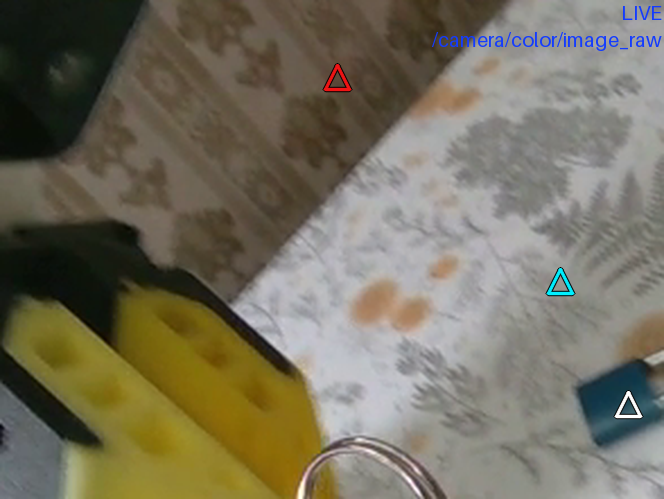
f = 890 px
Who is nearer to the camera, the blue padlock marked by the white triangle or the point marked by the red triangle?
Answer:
The blue padlock marked by the white triangle.
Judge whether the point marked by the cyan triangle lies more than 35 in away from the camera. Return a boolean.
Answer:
False
